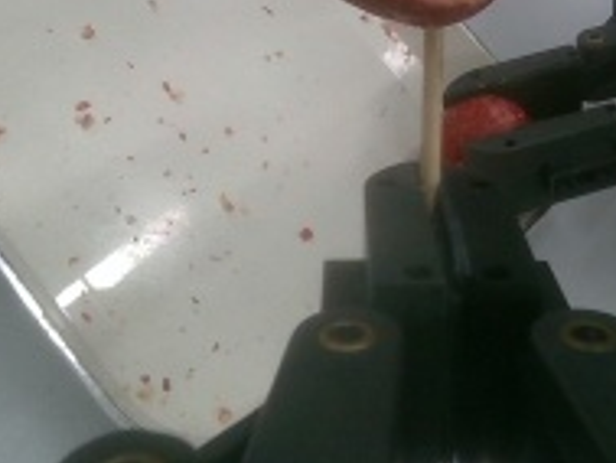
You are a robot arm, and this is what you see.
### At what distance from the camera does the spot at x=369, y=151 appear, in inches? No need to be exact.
8 inches.

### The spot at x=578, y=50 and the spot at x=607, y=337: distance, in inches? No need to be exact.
6 inches.

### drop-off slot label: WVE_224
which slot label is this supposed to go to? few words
Slot WVE_224

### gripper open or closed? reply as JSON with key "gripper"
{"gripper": "closed"}

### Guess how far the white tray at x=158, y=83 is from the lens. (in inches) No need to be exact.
7 inches.

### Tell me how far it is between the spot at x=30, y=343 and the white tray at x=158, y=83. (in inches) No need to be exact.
3 inches.

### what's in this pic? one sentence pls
A black gripper holds a thin wooden stick with a reddish-brown item on it, next to a white tray scattered with small reddish crumbs, while a red object sits by another dark gripper-like part.

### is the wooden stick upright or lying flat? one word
Upright

